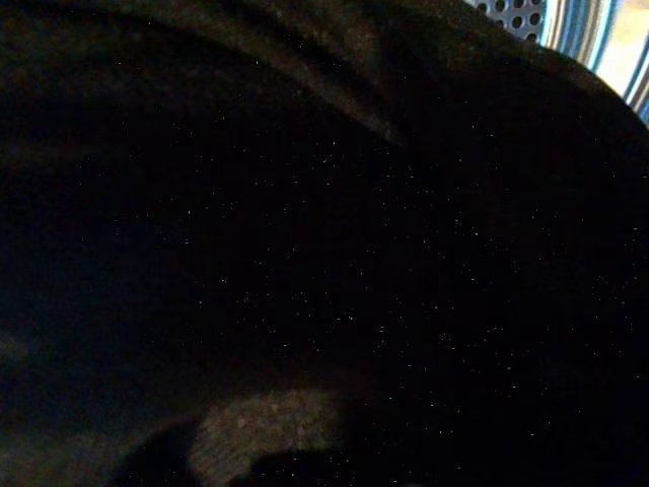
> what is distance of the point at x=16, y=208 to the camera
Tell me briefly.
Maybe 6.5 cm.
> The point at x=583, y=53 or the point at x=16, y=77: which one is farther away from the camera? Answer in a sentence.
The point at x=583, y=53, it's more distant.
> What distance separates the point at x=12, y=293 from the camera? Tell me briefly.
Around 6.3 cm.
